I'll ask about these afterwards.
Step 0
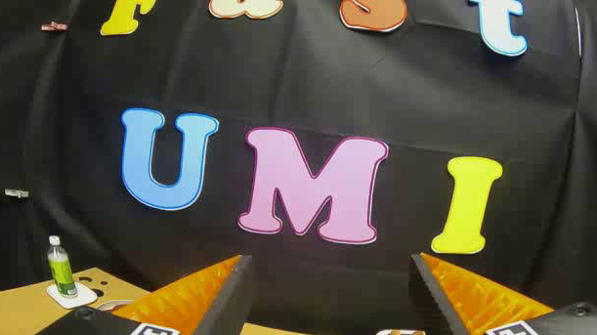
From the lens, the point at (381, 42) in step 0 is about 72.3cm away.
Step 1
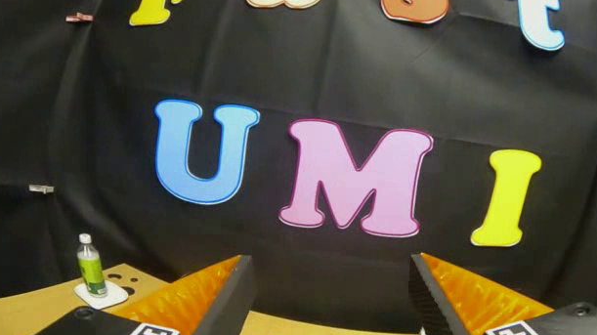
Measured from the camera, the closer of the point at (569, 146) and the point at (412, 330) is the point at (569, 146).
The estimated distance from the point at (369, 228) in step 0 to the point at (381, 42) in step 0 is 53.4cm.
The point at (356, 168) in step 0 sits 75.1cm from the camera.
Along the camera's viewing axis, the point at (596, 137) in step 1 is 59.7cm out.
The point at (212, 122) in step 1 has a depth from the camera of 83.1cm.
